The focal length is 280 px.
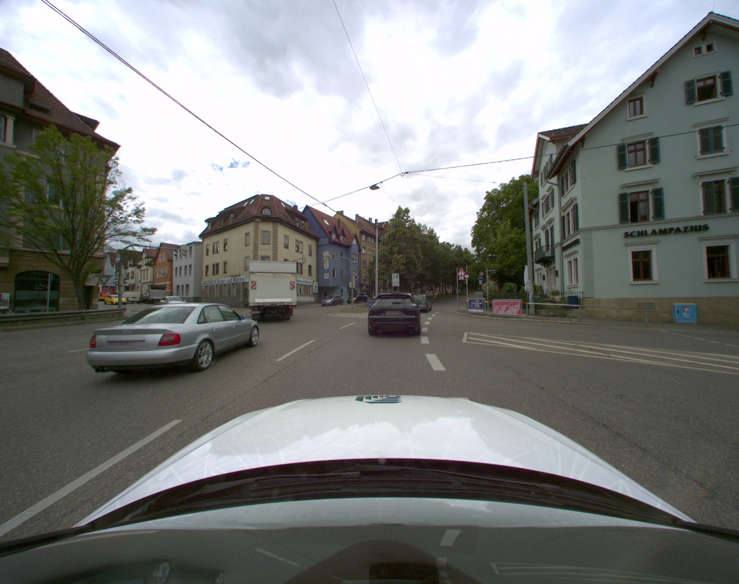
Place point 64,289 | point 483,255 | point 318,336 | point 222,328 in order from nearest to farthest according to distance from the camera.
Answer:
1. point 222,328
2. point 318,336
3. point 64,289
4. point 483,255

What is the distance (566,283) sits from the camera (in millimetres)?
21428

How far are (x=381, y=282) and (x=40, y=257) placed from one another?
95.4 ft

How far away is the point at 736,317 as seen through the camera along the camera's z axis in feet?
47.8

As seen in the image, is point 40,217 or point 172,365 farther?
point 40,217

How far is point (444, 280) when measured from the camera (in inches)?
2156

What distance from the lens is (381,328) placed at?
9.48 meters

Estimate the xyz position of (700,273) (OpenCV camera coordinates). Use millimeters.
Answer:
(17940, -904, 15225)

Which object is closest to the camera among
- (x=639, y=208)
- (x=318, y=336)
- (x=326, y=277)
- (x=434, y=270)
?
(x=318, y=336)

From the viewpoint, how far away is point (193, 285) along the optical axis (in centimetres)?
4545

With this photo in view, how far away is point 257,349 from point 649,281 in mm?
21068

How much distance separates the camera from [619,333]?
1159 cm

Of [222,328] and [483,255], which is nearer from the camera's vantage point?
[222,328]

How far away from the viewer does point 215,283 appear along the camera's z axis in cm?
4080

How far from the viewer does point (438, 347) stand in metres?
7.89

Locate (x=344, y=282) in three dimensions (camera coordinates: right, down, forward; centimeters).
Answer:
(-552, -134, 4996)

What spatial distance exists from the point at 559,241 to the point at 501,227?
15.8 metres

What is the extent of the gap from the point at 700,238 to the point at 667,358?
14.7 meters

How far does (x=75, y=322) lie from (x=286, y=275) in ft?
38.8

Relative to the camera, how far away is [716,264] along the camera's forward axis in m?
15.3

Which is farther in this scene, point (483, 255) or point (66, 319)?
point (483, 255)

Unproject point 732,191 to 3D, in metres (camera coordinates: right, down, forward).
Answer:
(19.10, -5.22, 14.76)

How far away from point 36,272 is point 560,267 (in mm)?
38812
